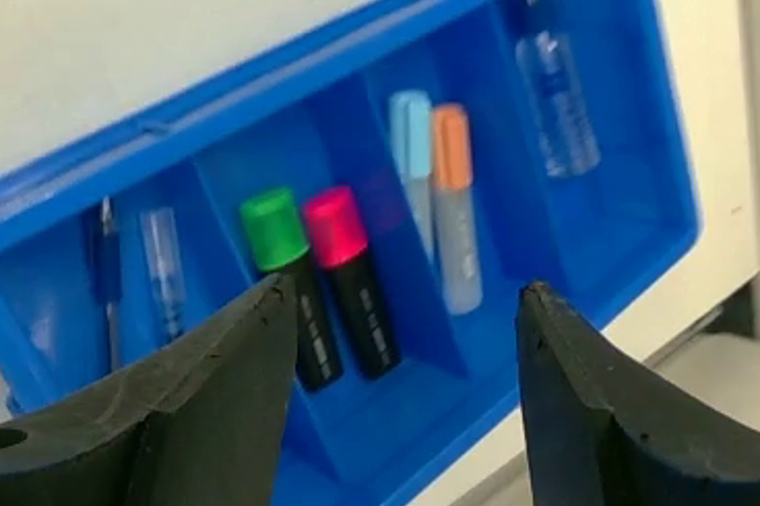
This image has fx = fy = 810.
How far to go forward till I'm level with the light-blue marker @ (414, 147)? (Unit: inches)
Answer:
8 in
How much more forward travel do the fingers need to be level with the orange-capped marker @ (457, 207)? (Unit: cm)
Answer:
20 cm
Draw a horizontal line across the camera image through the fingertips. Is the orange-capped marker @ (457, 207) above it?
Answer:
yes
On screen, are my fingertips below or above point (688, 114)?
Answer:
below
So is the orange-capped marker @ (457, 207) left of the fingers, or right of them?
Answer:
right
